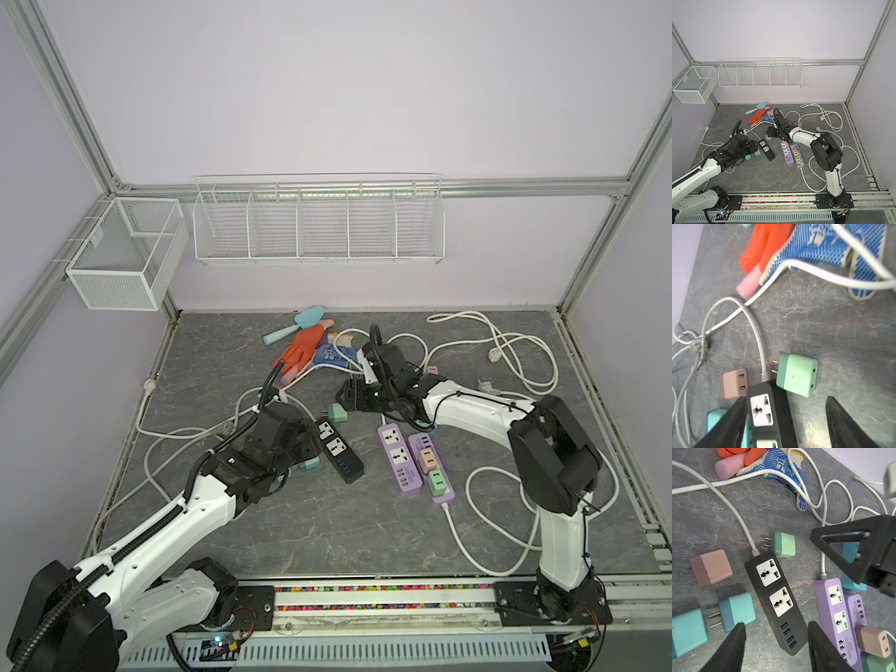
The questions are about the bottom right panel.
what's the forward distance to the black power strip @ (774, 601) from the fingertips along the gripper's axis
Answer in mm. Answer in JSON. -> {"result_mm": 90}
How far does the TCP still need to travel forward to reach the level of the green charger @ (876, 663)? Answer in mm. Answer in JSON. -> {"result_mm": 63}
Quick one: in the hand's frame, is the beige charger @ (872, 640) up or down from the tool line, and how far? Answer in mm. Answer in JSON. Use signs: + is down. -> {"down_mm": 146}
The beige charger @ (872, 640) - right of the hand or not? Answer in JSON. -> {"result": true}
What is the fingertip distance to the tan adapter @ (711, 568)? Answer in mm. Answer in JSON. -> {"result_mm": 126}
